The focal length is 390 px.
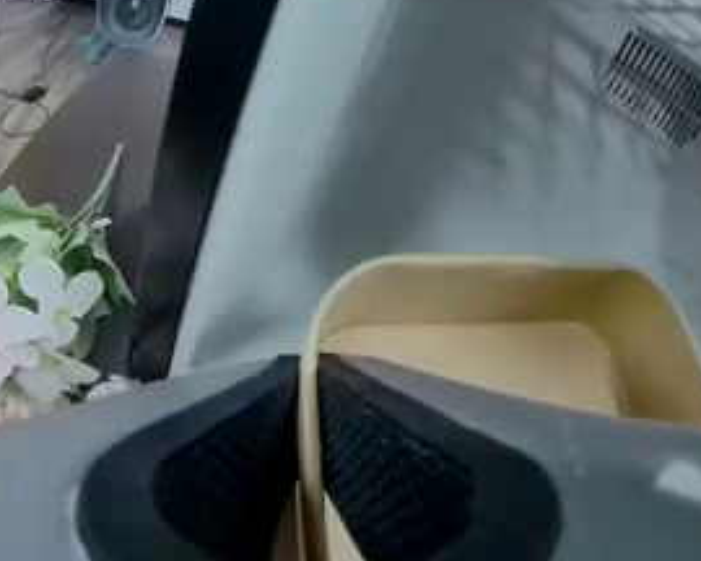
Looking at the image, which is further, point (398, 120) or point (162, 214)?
point (398, 120)

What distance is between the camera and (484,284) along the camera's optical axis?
146mm

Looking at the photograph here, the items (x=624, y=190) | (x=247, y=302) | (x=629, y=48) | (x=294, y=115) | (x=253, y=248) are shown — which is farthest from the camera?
(x=624, y=190)

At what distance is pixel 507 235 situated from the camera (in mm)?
307

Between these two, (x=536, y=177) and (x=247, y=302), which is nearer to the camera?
(x=247, y=302)

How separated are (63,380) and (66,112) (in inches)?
12.31

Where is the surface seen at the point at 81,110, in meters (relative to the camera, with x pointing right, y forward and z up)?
(-0.273, 0.315, 0.158)

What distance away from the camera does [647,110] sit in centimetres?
22.6

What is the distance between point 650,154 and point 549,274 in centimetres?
19.0

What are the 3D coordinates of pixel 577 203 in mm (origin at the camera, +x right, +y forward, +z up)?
(175, 280, 50)

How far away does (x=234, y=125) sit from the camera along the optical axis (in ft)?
0.273

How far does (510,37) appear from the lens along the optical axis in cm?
21.9

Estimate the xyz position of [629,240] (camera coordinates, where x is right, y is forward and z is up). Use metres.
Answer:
(0.223, 0.287, 0.020)

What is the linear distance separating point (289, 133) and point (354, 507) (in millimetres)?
100

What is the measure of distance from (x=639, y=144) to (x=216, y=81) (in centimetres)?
29.7

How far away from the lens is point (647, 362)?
0.169 meters

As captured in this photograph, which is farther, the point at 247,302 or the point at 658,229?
the point at 658,229

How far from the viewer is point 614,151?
25.0cm

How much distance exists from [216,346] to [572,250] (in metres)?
0.277

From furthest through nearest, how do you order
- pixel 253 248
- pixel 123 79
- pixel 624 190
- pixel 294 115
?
pixel 123 79, pixel 624 190, pixel 253 248, pixel 294 115

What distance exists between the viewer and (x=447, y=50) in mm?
233

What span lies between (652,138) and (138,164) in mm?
417

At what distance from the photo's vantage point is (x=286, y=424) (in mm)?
111
